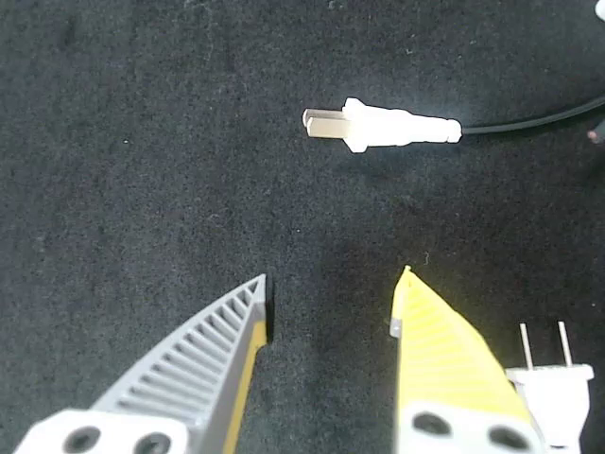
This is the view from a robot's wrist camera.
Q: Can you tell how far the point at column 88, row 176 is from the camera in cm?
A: 16.6 cm
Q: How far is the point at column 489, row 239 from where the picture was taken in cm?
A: 15.2 cm
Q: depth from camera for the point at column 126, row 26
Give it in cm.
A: 16.7 cm
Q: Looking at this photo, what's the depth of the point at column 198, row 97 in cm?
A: 16.3 cm
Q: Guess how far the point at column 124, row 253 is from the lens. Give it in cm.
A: 16.3 cm
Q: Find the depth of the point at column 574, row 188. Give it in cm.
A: 15.0 cm
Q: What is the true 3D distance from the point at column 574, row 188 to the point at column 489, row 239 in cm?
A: 3.4 cm
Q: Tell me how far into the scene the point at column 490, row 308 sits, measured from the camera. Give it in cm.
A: 15.1 cm
